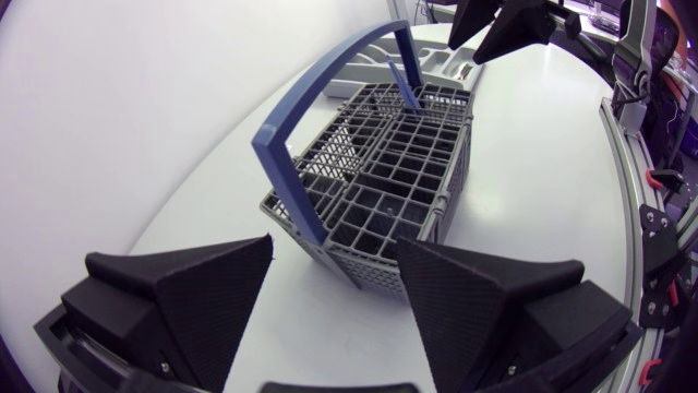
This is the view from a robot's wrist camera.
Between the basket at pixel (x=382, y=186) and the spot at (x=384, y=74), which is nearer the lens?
The closer one is the basket at pixel (x=382, y=186).

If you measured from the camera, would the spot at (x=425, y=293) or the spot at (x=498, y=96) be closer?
It looks like the spot at (x=425, y=293) is nearer.

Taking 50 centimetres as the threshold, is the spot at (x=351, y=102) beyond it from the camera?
No

